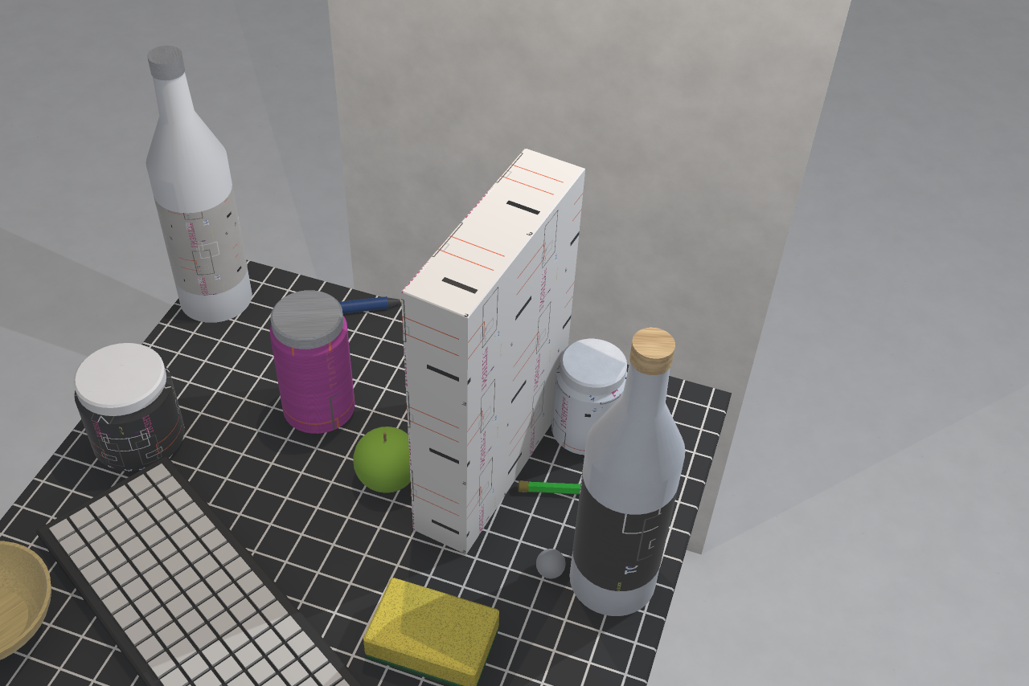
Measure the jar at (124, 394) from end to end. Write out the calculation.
Physical span: about 11.5 cm
Edges: (107, 346), (150, 463)
Apparent span = sqrt((150 - 107)^2 + (463 - 346)^2) = 125 px
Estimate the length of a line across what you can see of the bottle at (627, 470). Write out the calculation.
Physical span: about 7.3 cm
Edges: (583, 464), (679, 478)
Apparent span = sqrt((679 - 583)^2 + (478 - 464)^2) = 97 px
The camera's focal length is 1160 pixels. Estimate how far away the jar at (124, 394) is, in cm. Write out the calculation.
Distance from the camera = focal length * physical span / apparent span = 1160 * 11.5 / 125 = 106.7 cm
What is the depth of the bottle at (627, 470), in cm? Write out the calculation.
Distance from the camera = focal length * physical span / apparent span = 1160 * 7.3 / 97 = 87.3 cm
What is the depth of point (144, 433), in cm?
104.7
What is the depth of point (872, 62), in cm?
302.2
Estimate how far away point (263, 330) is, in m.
1.22
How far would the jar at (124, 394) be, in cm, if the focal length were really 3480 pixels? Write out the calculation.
Distance from the camera = focal length * physical span / apparent span = 3480 * 11.5 / 125 = 320.2 cm
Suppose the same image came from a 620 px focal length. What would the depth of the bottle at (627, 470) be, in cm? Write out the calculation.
Distance from the camera = focal length * physical span / apparent span = 620 * 7.3 / 97 = 46.7 cm
